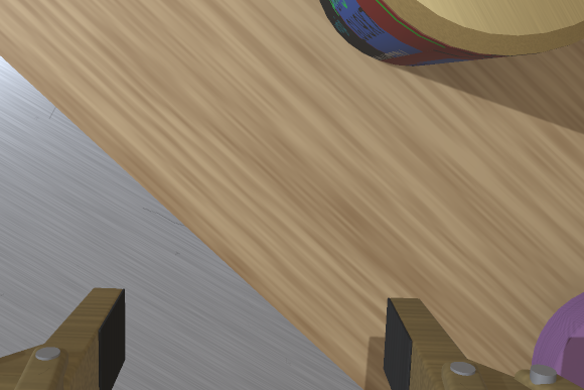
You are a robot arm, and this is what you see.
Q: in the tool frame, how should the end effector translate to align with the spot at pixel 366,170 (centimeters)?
Slide 4.2 cm to the right and 2.6 cm up.
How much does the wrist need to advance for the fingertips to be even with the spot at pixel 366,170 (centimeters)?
8.8 cm along the approach axis.
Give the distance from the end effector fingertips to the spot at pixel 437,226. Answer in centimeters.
11.2 cm in a straight line.
